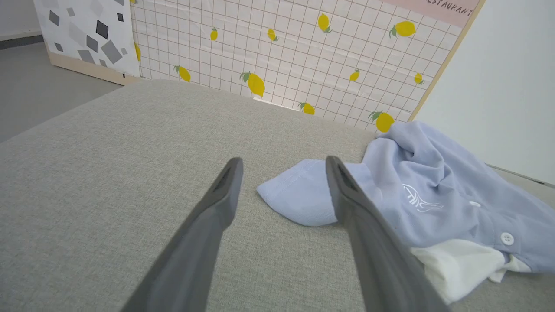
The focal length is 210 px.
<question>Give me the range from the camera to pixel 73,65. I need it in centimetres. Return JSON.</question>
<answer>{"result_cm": 108.4}</answer>
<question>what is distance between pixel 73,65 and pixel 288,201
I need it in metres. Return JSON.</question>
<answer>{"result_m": 1.484}</answer>
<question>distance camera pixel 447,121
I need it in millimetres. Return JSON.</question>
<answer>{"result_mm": 1053}</answer>
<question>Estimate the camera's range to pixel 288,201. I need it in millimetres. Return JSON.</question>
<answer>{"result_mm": 219}</answer>
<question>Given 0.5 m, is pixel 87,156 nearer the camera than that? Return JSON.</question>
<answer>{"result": true}</answer>
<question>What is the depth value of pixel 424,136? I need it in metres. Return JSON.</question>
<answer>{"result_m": 0.321}</answer>
